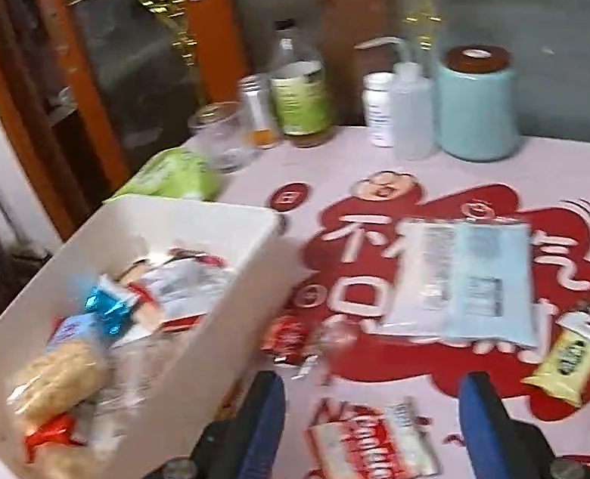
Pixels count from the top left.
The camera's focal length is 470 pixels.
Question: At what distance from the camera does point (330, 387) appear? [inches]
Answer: 14.3 inches

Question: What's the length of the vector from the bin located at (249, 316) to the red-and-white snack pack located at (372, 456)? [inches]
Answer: 6.2 inches

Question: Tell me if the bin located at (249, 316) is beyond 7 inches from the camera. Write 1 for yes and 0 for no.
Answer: 1

